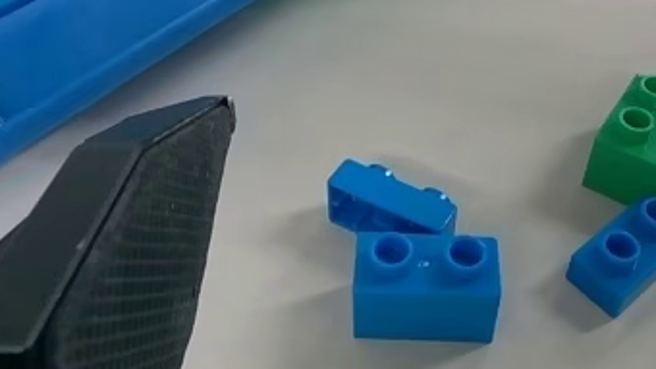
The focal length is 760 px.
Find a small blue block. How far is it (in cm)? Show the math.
Position in the image: (614, 269)
Edges: (607, 226), (655, 277)
Size in pixels = √((655 − 607)² + (277 − 226)²) = 70 px
Actual size ≈ 1.6 cm
Depth = focal length × actual size / size in pixels = 760 × 1.6 / 70 = 17.4 cm
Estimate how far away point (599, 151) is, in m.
0.200
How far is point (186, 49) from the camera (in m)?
0.243
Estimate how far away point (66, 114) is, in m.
0.186
